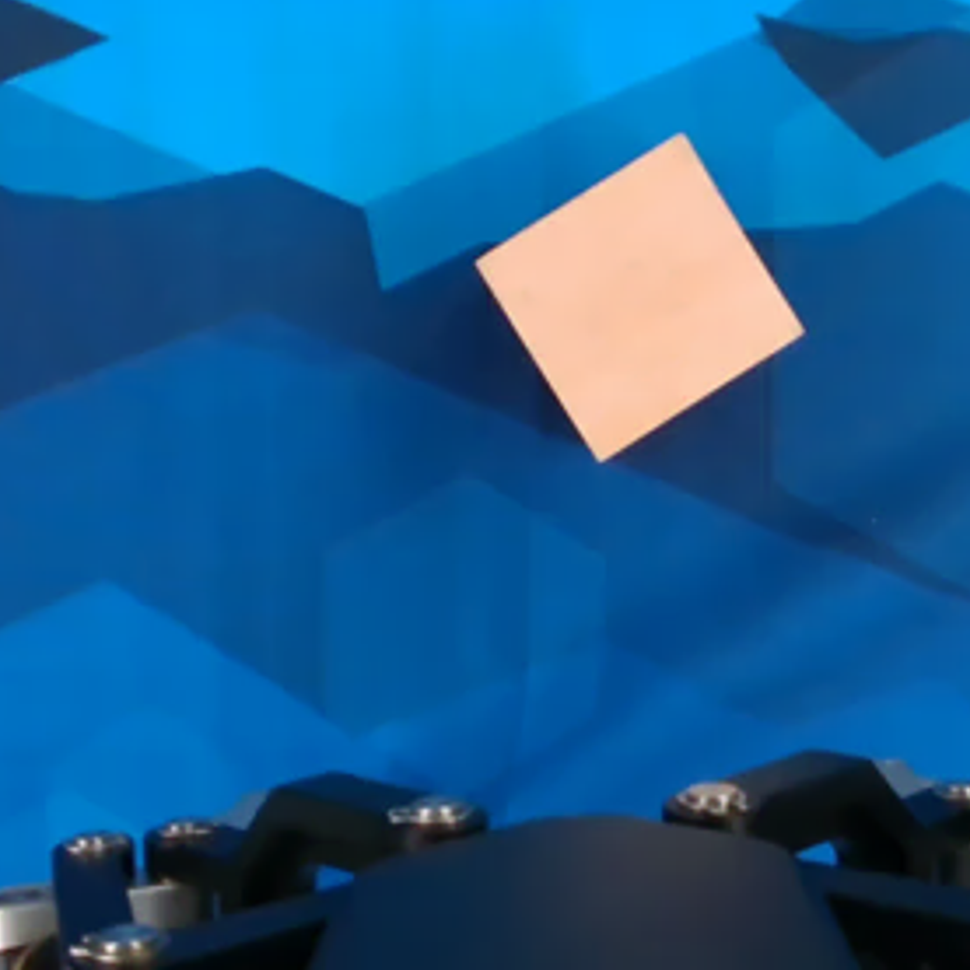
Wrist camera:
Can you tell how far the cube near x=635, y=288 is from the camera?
39 cm
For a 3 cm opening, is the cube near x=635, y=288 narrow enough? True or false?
false
